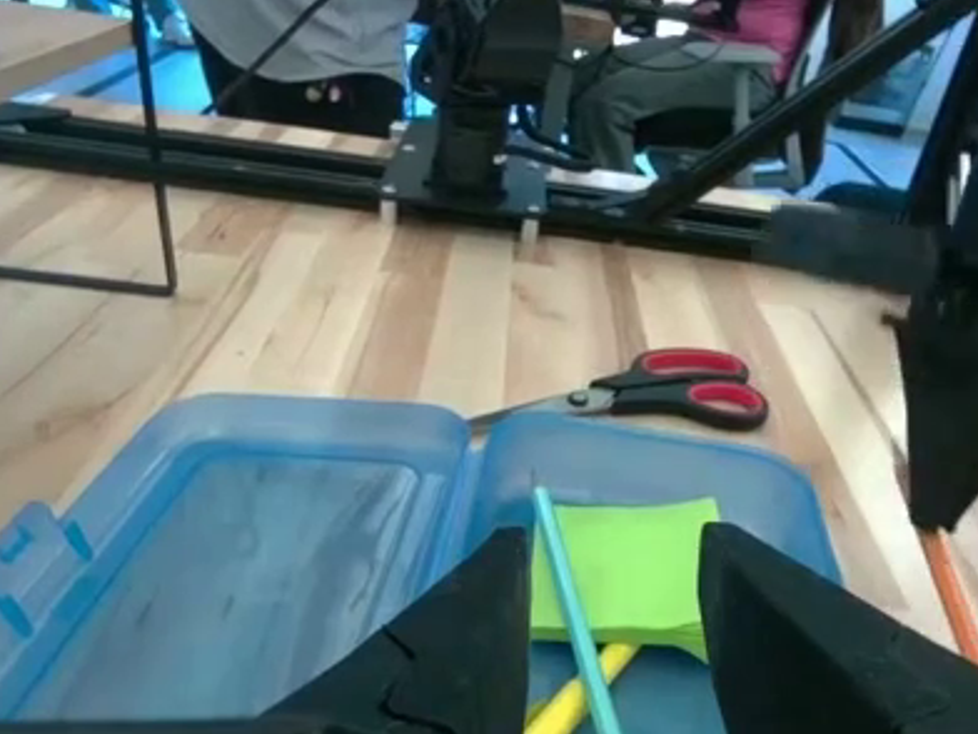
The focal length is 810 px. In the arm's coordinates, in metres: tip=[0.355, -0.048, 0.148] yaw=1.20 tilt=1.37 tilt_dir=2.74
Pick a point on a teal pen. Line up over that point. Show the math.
Teal pen: pixel (585, 652)
Spot straight below the gripper: below the picture
Gap right in the picture ≈ 0.027 m
Gap up in the picture ≈ 0.108 m
Picture right, in the arm's axes = (cos(yaw), sin(yaw)) = (cos(1.20), sin(1.20)) = (0.362, 0.932)
Picture up, in the arm's axes = (-sin(yaw), cos(yaw)) = (-0.932, 0.362)
Move = gap right · picture right + gap up · picture up = 0.027 · (0.362, 0.932) + 0.108 · (-0.932, 0.362) = (-0.091, 0.064) m
Goal = tip + move = (0.355, -0.048) + (-0.091, 0.064) = (0.264, 0.016) m
Distance to move = √((-0.091)² + 0.064²) = 0.111 m
Lined up to begin with (within 0.02 m)? 0.111 ≥ 0.02, so no
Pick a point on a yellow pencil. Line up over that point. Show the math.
Yellow pencil: pixel (545, 712)
Spot straight below the gripper: below the picture
Gap right in the picture ≈ 0.014 m
Gap up in the picture ≈ 0.089 m
Picture right, in the arm's axes = (cos(yaw), sin(yaw)) = (cos(1.20), sin(1.20)) = (0.362, 0.932)
Picture up, in the arm's axes = (-sin(yaw), cos(yaw)) = (-0.932, 0.362)
Move = gap right · picture right + gap up · picture up = 0.014 · (0.362, 0.932) + 0.089 · (-0.932, 0.362) = (-0.078, 0.045) m
Goal = tip + move = (0.355, -0.048) + (-0.078, 0.045) = (0.277, -0.003) m
Distance to move = √((-0.078)² + 0.045²) = 0.090 m
Lined up to begin with (within 0.02 m)? 0.090 ≥ 0.02, so no
